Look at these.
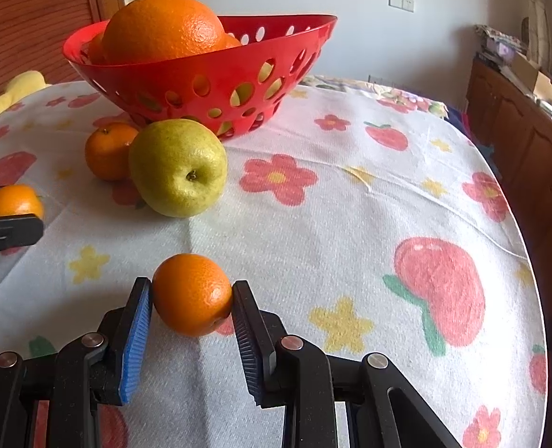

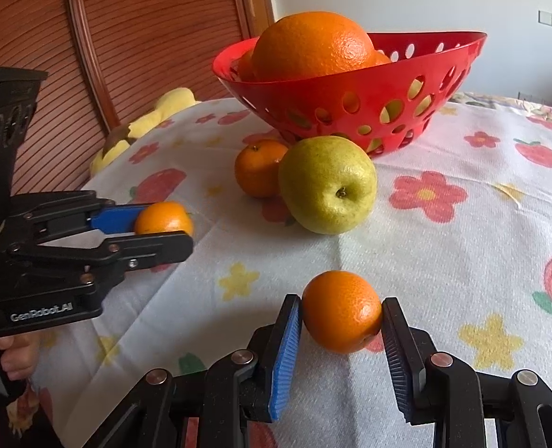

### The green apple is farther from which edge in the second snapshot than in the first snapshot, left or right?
Left

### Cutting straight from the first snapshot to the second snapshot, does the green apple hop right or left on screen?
Right

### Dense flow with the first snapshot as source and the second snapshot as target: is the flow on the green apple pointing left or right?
Right

